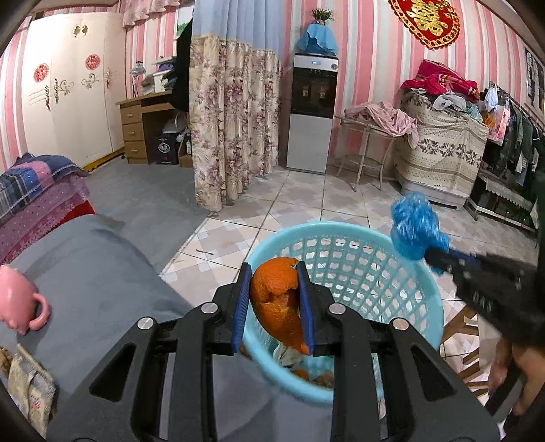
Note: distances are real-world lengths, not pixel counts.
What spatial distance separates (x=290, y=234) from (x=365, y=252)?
0.413 ft

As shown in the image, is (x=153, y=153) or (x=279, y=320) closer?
(x=279, y=320)

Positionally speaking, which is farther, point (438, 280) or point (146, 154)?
point (146, 154)

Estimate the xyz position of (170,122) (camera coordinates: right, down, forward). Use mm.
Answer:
(-1054, -1015, 1833)

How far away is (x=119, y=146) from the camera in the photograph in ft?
7.193

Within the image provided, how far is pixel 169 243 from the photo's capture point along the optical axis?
3.211 ft

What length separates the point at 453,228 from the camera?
3.846ft

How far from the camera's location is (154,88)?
1.726 meters

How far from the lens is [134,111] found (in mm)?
1580

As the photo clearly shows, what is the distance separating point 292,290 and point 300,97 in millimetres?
1728

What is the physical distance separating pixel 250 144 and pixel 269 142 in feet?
0.632

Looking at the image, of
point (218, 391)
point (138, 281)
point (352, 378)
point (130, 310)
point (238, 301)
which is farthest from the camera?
point (138, 281)

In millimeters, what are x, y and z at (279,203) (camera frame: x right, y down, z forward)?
(47, -114, 1343)

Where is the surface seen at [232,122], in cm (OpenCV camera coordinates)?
(-20.3, -50.4, 99.1)

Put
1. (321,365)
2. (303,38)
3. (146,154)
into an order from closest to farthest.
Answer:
(321,365) < (303,38) < (146,154)

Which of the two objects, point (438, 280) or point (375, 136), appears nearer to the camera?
point (438, 280)

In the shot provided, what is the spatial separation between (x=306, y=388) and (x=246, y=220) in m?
1.069

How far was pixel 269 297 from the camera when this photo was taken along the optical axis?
9.8 cm

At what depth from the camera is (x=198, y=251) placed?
946 mm

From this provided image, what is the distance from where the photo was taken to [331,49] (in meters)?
1.235

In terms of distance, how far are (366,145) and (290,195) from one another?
2.854ft

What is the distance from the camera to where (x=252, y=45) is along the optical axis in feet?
2.969

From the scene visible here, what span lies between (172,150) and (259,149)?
0.988 metres
